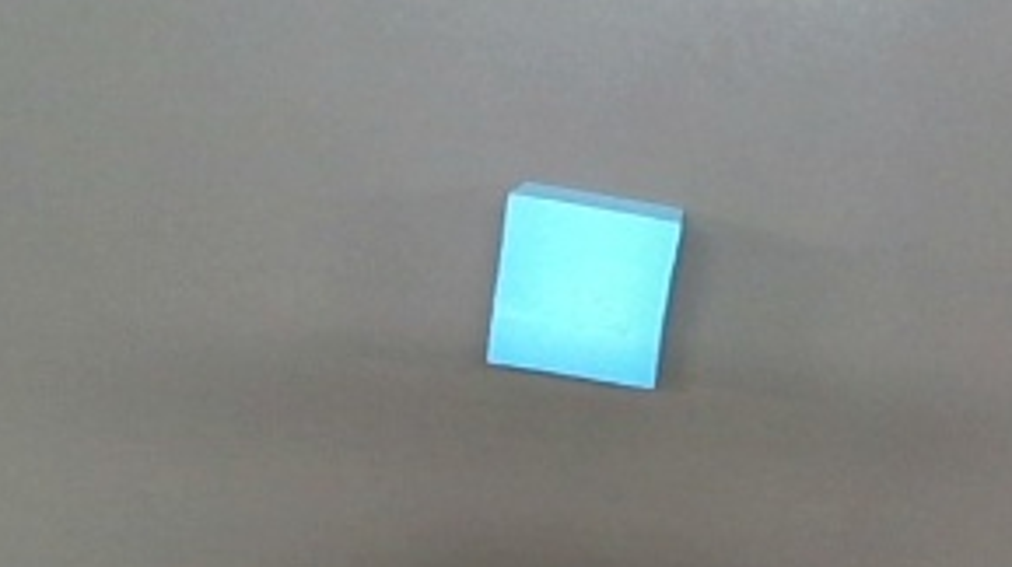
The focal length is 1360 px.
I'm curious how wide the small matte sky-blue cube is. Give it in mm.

Approximately 59 millimeters

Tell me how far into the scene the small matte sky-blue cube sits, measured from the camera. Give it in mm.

Approximately 471 millimeters

